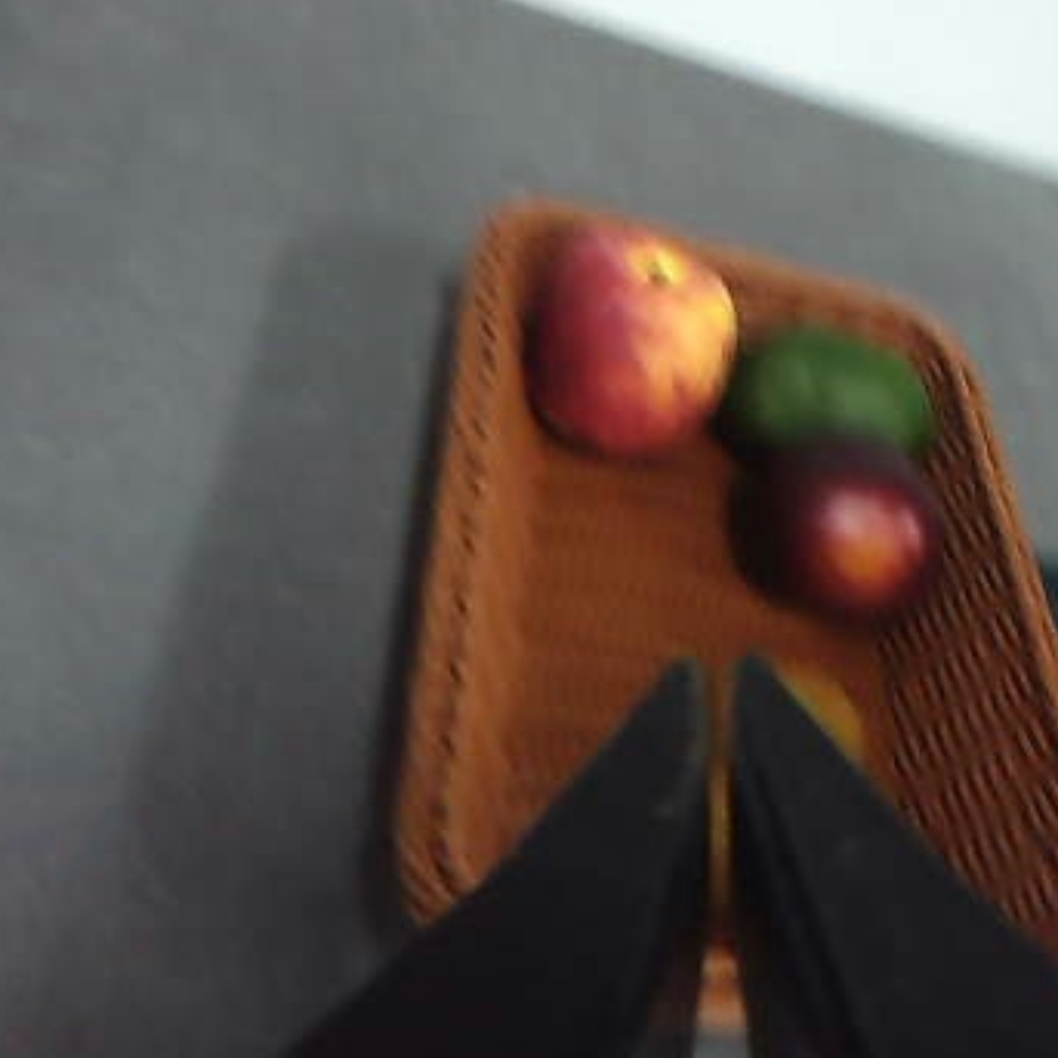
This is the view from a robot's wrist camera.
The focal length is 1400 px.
The red apple at (630, 316) width? Report lengths in mm.
66 millimetres

Give me the range from the camera to the brown wicker basket at (584, 575). Report lengths in mm.
446 millimetres

Along the viewing direction, how far away is the red apple at (630, 316)? Report lengths in mm.
452 millimetres

